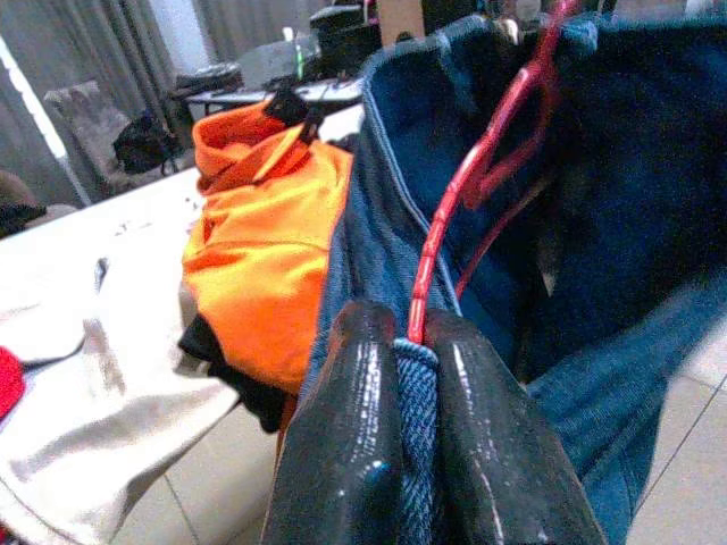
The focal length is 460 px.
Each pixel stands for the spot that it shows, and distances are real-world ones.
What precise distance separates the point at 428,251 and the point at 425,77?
0.241 ft

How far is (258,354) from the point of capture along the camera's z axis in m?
0.35

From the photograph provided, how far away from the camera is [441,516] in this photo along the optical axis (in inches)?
2.51

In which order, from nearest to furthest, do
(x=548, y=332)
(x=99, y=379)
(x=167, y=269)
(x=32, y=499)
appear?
1. (x=548, y=332)
2. (x=32, y=499)
3. (x=99, y=379)
4. (x=167, y=269)

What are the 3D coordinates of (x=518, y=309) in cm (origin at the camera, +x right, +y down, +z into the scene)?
(7.2, 1.6, 21.9)

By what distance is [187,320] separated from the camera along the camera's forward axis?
396 millimetres

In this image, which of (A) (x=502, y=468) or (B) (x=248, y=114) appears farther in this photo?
(B) (x=248, y=114)

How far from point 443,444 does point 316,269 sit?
1.035 feet

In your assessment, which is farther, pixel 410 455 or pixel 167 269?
pixel 167 269

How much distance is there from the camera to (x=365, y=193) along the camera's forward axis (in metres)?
0.14

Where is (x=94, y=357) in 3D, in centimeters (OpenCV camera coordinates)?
(-22.5, 6.6, 37.7)

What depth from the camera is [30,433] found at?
325mm

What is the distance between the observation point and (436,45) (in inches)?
5.64

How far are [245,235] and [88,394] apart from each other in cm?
17.3

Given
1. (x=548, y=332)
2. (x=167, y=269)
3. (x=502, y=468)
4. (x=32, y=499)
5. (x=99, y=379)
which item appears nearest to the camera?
(x=502, y=468)

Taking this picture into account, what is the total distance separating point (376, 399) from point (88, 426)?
1.079 ft

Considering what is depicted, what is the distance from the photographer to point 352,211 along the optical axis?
0.14 meters

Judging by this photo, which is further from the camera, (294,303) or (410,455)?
(294,303)

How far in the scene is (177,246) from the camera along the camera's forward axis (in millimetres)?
475

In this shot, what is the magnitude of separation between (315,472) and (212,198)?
436 millimetres

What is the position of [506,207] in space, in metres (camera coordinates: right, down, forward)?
(0.058, -0.029, 0.190)

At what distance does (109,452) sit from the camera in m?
0.31

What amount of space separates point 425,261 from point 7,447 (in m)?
0.36
